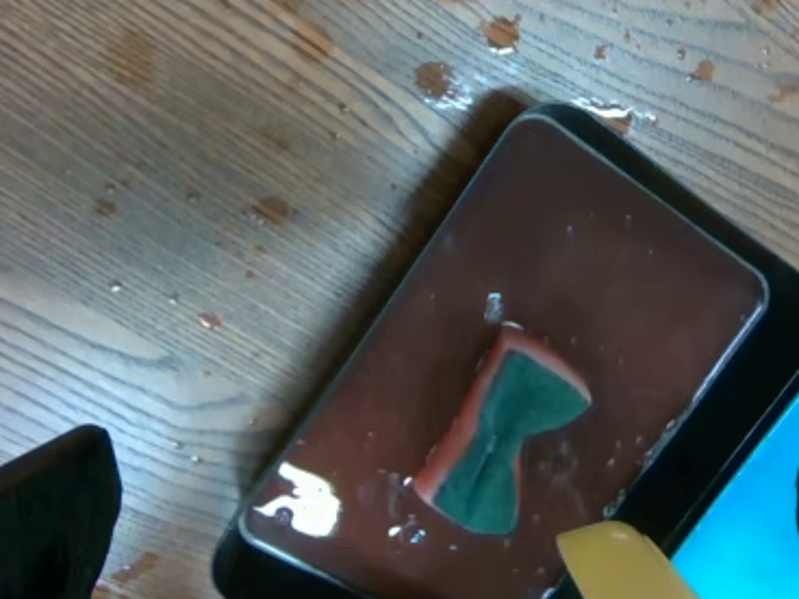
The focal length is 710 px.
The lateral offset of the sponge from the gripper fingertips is 3.2 cm right.
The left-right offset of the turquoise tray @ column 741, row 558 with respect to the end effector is 16.1 cm right.
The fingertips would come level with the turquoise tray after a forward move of 20.4 cm.
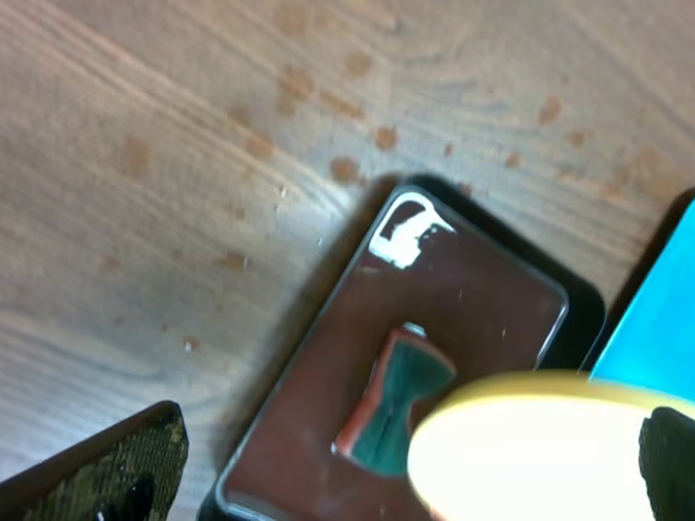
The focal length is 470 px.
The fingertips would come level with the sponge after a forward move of 18.9 cm.
